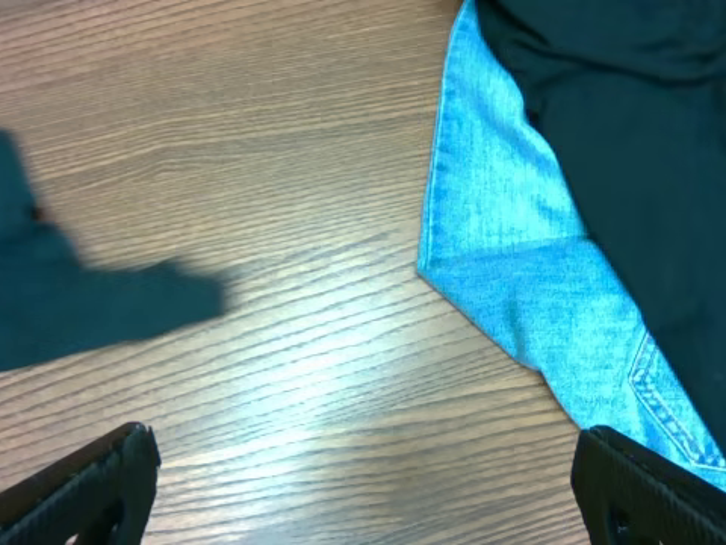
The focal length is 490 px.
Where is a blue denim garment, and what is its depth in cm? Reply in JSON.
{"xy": [549, 288], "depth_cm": 32.4}
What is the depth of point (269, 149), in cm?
36.9
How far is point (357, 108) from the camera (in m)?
0.38
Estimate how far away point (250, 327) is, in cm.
33.6
